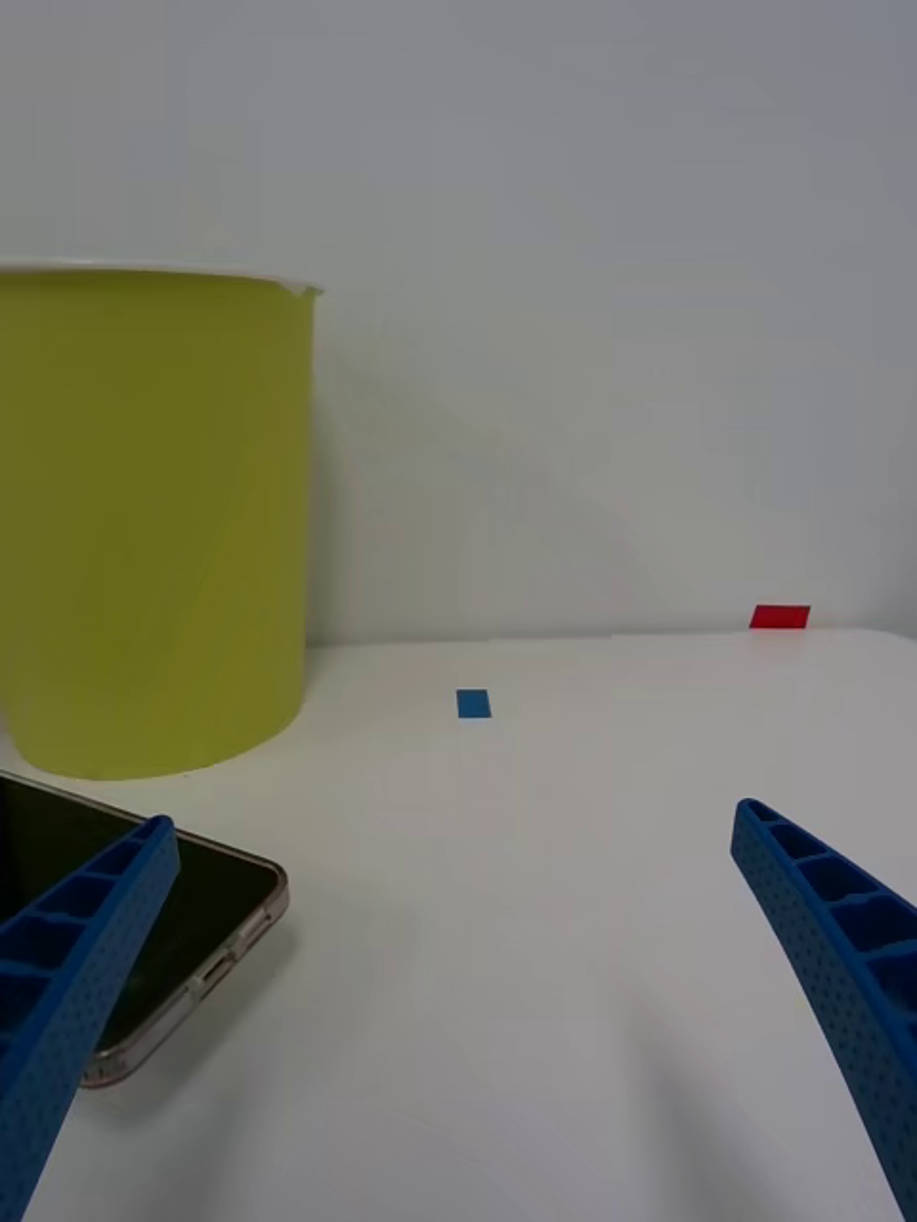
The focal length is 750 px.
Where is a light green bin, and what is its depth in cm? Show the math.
Position in the image: (153, 514)
Edge pixels: (158, 272), (158, 776)
Size in the image = 776 - 272 = 504 px
Real size ≈ 23.0 cm
Depth = focal length · real size / size in the image = 750 · 23.0 / 504 = 34.2 cm
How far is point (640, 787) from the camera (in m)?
0.360
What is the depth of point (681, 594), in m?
0.556
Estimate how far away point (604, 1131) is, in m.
0.199
